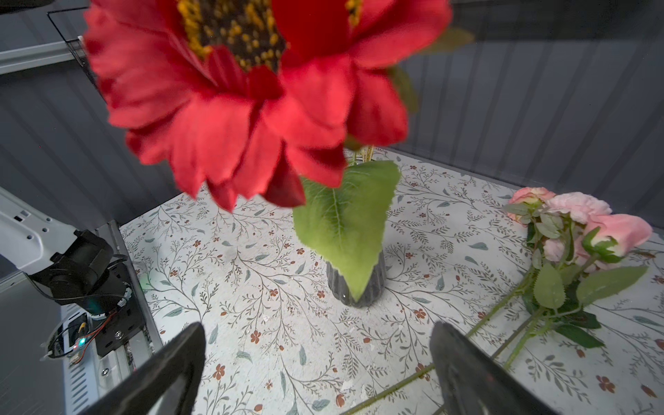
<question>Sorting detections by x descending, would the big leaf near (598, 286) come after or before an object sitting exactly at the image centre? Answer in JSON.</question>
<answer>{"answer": "before"}</answer>
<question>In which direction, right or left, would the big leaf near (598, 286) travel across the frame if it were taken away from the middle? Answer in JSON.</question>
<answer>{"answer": "right"}</answer>
